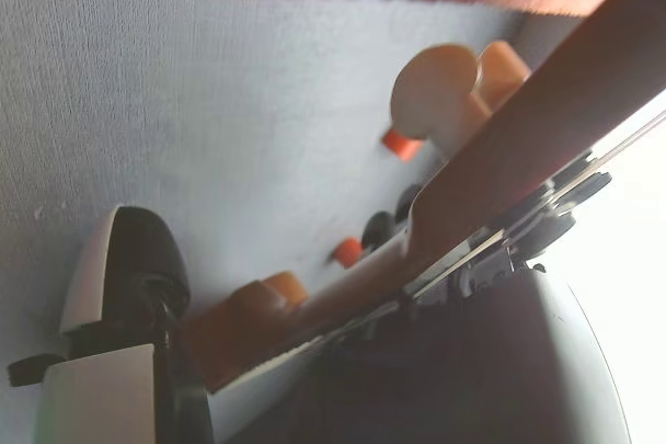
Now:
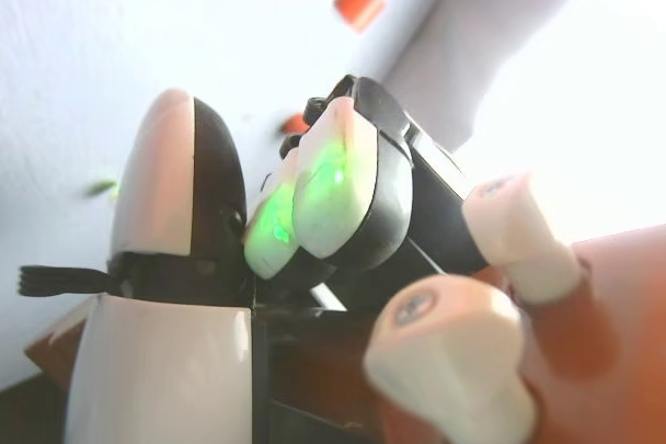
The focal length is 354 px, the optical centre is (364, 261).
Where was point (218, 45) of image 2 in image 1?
[277, 209]
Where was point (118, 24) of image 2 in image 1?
[184, 223]
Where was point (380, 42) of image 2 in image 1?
[419, 156]
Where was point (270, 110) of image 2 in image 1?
[322, 244]
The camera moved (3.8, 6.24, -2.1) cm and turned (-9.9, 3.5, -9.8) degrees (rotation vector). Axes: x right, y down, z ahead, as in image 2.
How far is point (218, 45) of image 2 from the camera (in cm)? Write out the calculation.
Match in image 1: (277, 209)
Lens distortion: small
With the camera's turn undone = (277, 209) rotated by (9.9, -3.5, 9.8) degrees = (265, 126)
Parallax in y = 126 - 45 = 81 px
Pixels from centre = 126 - 261 = -135 px
Depth = (focal length × move down - pixels from centre × move ahead) / parallax = (354 × 6.24 - (-135) × (-2.1)) / 81 = (2208.96 - 283.5) / 81 = 1925.46 / 81 = 23.8 cm
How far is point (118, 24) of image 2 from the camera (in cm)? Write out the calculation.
Match in image 1: (184, 223)
Lens distortion: small
With the camera's turn undone = (184, 223) rotated by (9.9, -3.5, 9.8) degrees = (163, 122)
Parallax in y = 122 - 24 = 98 px
Pixels from centre = 122 - 261 = -139 px
Depth = (focal length × move down - pixels from centre × move ahead) / parallax = (354 × 6.24 - (-139) × (-2.1)) / 98 = (2208.96 - 291.9) / 98 = 1917.06 / 98 = 19.6 cm
